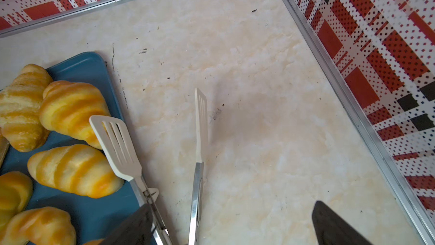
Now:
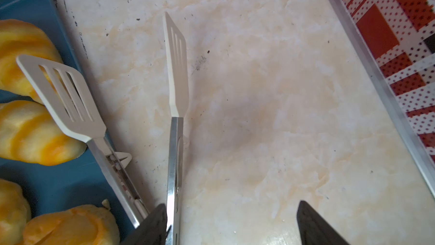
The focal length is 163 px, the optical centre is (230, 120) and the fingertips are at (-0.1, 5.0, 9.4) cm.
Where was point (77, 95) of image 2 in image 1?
[122, 141]
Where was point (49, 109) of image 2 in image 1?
[106, 155]
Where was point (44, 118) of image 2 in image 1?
[97, 160]
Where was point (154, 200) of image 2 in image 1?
[175, 231]
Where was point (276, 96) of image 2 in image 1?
[278, 143]
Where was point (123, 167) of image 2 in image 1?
[154, 201]
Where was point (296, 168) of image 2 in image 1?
[296, 206]
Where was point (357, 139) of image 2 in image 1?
[348, 182]
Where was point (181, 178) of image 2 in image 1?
[201, 212]
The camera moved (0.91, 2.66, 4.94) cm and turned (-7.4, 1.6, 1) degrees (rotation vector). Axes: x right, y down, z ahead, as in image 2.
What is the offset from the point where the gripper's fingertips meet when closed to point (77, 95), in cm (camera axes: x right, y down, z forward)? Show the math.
Same point in image 1: (122, 141)
Lens distortion: small
Without the rotation = (122, 141) rotated by (7.4, -1.6, -1) degrees = (117, 122)
Disparity in x = 117 - 77 = 40 px
Pixels from centre = 117 - 230 = -113 px
Depth = (focal length * move right - pixels from centre * move ahead) / disparity = (163 * 0.91 - (-113) * 4.94) / 40 = (148.33 - (-558.22)) / 40 = 706.55 / 40 = 17.7 cm
Right of the camera: about -16.8 cm
Down from the camera: about -2.6 cm
From the fingertips = (right, down, depth) - fingertips = (-16.8, -2.6, 17.7) - (-0.1, 5.0, 9.4) = (-16.7, -7.6, 8.3) cm
Between the fingers? no
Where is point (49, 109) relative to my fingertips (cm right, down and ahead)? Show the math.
Same point in image 1: (106, 155)
Lens distortion: small
Without the rotation = (106, 155) rotated by (7.4, -1.6, -1) degrees = (102, 136)
Disparity in x = 102 - 49 = 53 px
Pixels from centre = 102 - 230 = -128 px
Depth = (focal length * move right - pixels from centre * move ahead) / disparity = (163 * 0.91 - (-128) * 4.94) / 53 = (148.33 - (-632.32)) / 53 = 780.65 / 53 = 14.7 cm
Right of the camera = (x - centre x) * depth / focal length = (49 - 230) * 14.7 / 163 = -16.3 cm
Down from the camera = (y - centre y) * depth / focal length = (109 - 120) * 14.7 / 163 = -1.0 cm
From the fingertips = (right, down, depth) - fingertips = (-16.3, -1.0, 14.7) - (-0.1, 5.0, 9.4) = (-16.2, -6.0, 5.3) cm
Between the fingers? no
